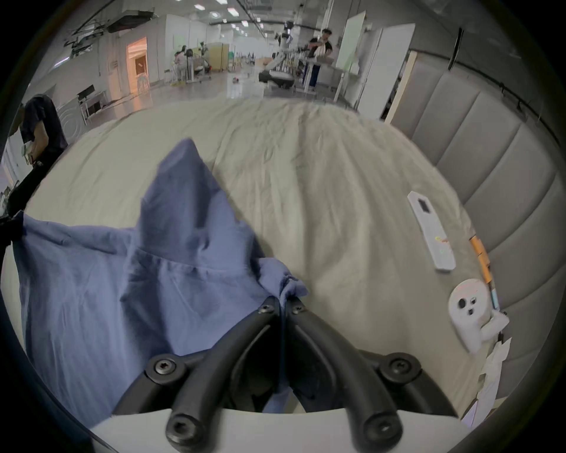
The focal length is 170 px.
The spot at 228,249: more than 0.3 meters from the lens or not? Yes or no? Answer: No.
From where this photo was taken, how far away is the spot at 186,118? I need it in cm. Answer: Approximately 33 centimeters.
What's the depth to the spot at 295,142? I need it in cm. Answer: Approximately 30 centimeters.
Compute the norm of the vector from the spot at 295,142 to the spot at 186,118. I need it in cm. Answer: Approximately 30 centimeters.
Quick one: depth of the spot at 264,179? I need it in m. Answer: Approximately 0.22 meters.
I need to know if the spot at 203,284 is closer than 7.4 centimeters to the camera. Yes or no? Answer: No.
